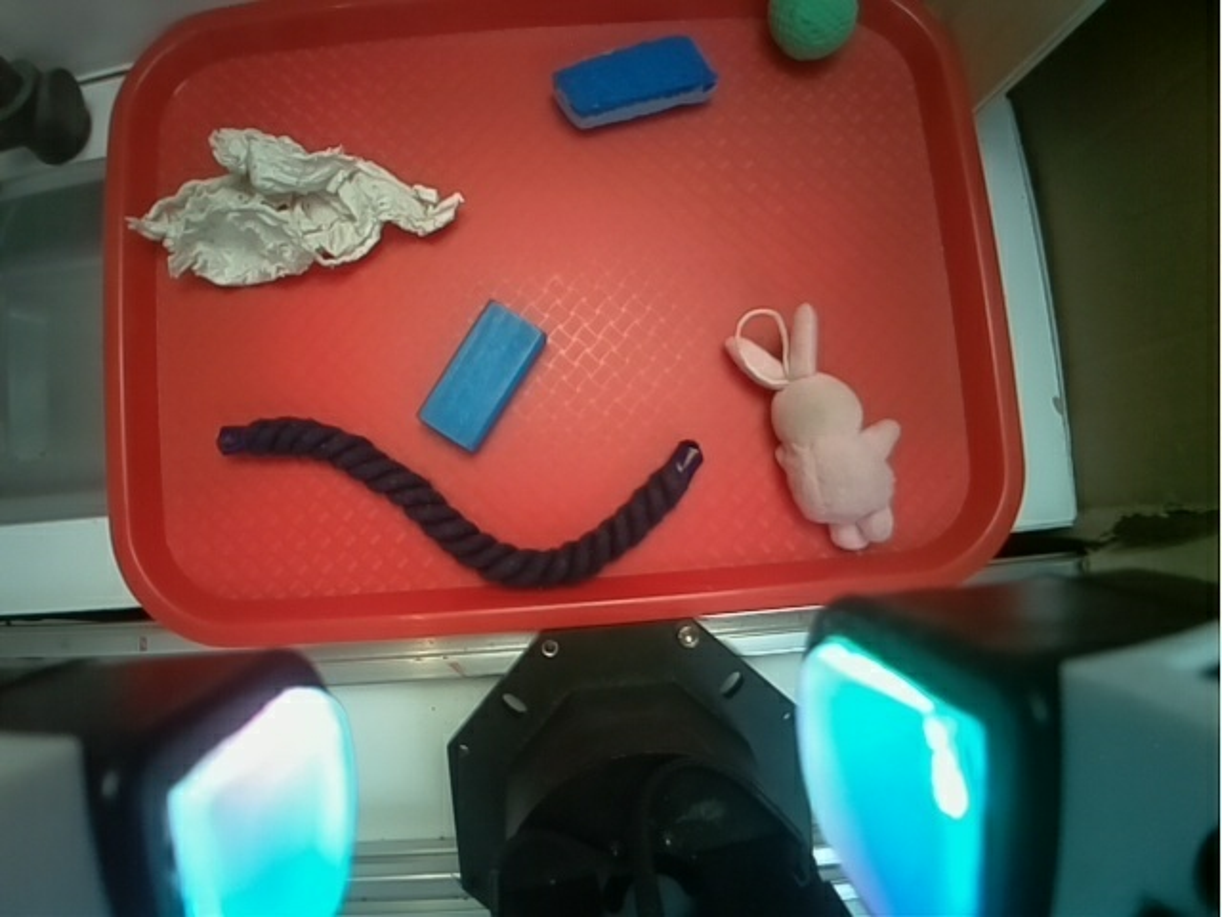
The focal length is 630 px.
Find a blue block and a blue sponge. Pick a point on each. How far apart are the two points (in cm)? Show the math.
Blue block: pixel (482, 375), depth: about 27.4 cm
Blue sponge: pixel (634, 79), depth: about 27.8 cm
Offset in the image plane: about 15.2 cm
Depth offset = 27.8 - 27.4 = 0.4 cm
Straight-line distance = sqrt(offset in the image plane^2 + depth offset^2) = sqrt(15.2^2 + 0.4^2) = 15.2 cm
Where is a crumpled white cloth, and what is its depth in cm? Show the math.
Location: (289, 203)
Opposite edges: (280, 278), (311, 152)
Size in pixels = sqrt((311 - 280)^2 + (278 - 152)^2) = 130 px
Physical size: about 5.8 cm
Depth = focal length * physical size / size in pixels = 630 * 5.8 / 130 = 28.1 cm
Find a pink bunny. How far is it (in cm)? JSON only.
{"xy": [823, 440], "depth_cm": 26.1}
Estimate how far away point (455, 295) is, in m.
0.288
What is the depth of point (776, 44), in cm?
30.1
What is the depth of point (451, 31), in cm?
29.6
